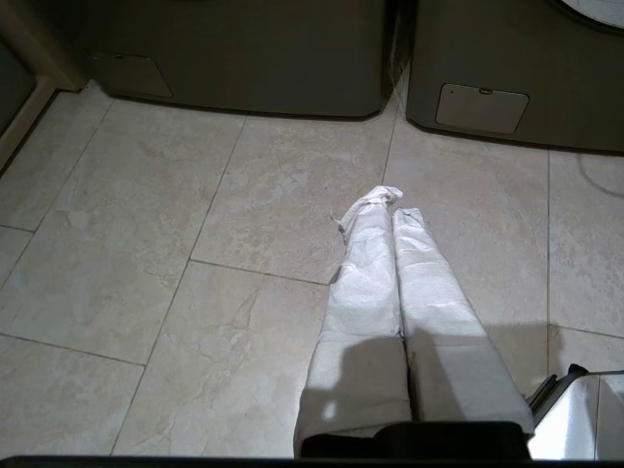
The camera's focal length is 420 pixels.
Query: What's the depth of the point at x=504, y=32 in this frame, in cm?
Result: 67
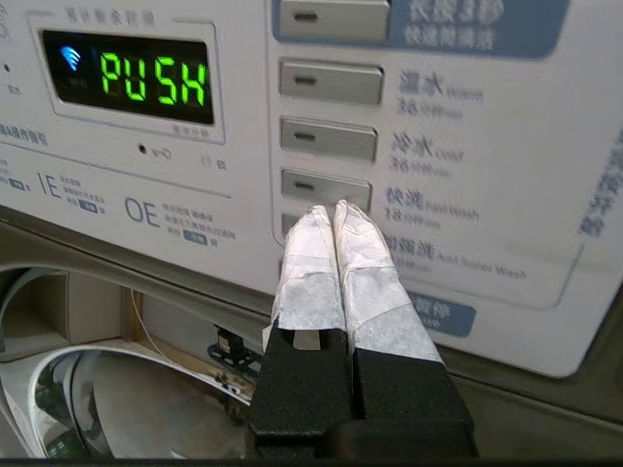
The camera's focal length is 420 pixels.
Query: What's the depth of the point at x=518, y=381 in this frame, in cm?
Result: 15
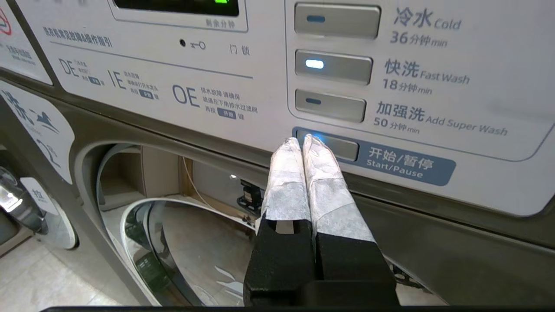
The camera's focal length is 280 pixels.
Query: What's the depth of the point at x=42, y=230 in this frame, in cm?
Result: 73
